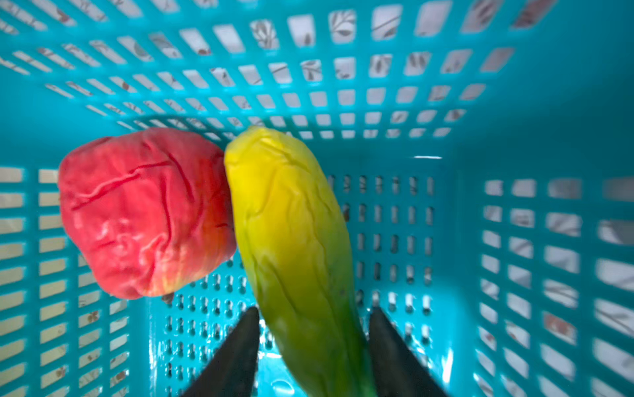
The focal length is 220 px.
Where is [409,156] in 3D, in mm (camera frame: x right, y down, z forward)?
(51, -19, 121)

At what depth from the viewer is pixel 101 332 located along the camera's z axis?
13.1 centimetres

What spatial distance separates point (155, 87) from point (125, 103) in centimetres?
2.5

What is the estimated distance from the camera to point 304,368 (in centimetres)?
7.5

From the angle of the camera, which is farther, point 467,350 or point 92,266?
point 467,350

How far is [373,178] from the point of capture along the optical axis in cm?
12.5

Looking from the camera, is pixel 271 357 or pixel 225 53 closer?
pixel 225 53

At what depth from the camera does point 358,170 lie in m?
0.126

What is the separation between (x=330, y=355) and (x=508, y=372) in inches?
3.03

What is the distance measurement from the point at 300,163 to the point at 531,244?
3.46 inches

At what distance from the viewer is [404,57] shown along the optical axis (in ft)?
0.214

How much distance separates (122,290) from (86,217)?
0.098 feet

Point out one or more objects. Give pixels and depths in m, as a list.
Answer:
- teal basket [342,86]: 0.080 m
- yellow-green fruit [291,224]: 0.076 m

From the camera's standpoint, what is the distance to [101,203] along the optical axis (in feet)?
0.271

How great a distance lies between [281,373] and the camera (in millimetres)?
137

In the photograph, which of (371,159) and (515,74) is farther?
(371,159)

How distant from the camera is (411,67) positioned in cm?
6.9

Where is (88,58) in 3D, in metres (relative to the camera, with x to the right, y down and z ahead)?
(-0.079, -0.044, 0.077)
